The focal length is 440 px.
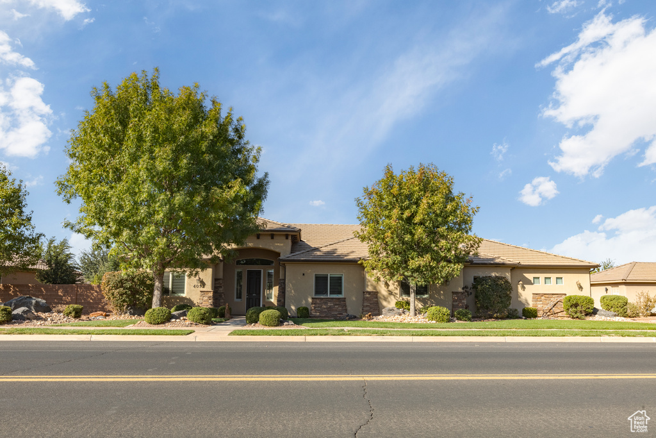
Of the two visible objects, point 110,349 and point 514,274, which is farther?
point 514,274

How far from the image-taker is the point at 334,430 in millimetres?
4562

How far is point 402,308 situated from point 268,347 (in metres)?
12.0

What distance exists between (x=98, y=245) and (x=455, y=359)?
14.7m

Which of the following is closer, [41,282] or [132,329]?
[132,329]

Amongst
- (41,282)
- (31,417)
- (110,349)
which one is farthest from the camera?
(41,282)

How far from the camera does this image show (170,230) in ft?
58.6

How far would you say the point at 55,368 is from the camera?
782cm

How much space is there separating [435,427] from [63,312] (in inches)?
865

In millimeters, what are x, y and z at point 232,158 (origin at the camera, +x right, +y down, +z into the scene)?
(-4135, -2645, 19125)

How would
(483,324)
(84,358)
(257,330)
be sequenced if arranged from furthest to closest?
1. (483,324)
2. (257,330)
3. (84,358)

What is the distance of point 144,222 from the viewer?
54.2 ft

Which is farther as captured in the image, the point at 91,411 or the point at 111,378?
the point at 111,378

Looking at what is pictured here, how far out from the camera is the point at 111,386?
6.38 meters

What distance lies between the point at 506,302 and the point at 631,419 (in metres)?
18.5

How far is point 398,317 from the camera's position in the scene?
20.9 meters

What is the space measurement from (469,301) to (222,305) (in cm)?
1331

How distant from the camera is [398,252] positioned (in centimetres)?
2028

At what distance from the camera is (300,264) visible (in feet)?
75.9

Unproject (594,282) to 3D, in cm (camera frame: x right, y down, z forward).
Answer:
(1952, 464, 3219)

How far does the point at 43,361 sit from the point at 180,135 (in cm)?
1047

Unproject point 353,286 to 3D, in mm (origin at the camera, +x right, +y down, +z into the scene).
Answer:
(1365, 3538, 23141)

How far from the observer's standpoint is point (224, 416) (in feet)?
16.3
